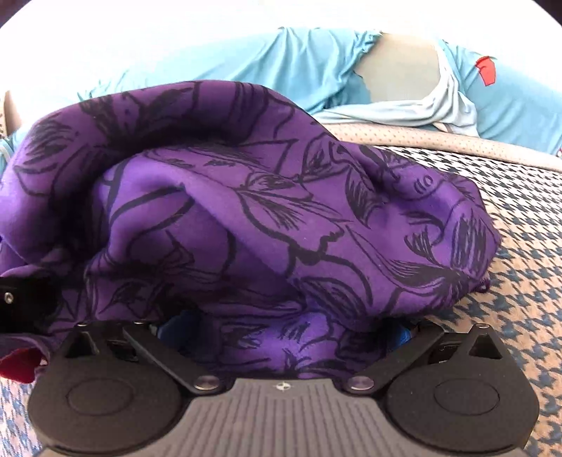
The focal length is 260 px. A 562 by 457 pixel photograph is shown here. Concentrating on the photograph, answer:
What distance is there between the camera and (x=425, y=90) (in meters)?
0.291

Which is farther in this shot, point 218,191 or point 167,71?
point 167,71

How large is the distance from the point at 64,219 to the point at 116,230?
0.040 meters

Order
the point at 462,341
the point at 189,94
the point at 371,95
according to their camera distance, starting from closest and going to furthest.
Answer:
the point at 462,341 → the point at 189,94 → the point at 371,95

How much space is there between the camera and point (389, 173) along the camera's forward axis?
0.123 metres

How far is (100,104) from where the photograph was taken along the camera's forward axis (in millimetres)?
82

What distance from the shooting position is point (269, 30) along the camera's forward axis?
297 mm

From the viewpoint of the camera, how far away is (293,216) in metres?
0.076

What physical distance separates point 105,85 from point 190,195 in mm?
465

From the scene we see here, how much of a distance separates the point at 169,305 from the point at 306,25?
459 mm

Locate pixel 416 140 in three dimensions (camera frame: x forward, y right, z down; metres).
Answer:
(0.297, 0.179, -0.139)

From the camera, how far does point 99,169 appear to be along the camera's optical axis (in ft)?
0.297

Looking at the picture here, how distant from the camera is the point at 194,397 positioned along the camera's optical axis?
52mm

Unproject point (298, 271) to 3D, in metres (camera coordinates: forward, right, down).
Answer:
(0.073, 0.005, 0.008)

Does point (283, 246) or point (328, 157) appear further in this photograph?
point (328, 157)

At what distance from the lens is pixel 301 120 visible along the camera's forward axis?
0.114 meters

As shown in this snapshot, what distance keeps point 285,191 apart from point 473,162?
1.073 feet

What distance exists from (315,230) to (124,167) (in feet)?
0.252

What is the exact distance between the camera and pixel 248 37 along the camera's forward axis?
0.297m

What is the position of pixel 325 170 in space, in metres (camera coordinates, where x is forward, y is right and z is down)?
(0.111, 0.019, -0.032)

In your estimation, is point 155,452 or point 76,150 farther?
point 76,150

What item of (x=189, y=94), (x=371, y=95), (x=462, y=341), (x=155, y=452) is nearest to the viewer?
(x=155, y=452)

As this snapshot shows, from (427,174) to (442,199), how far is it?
1.6 cm
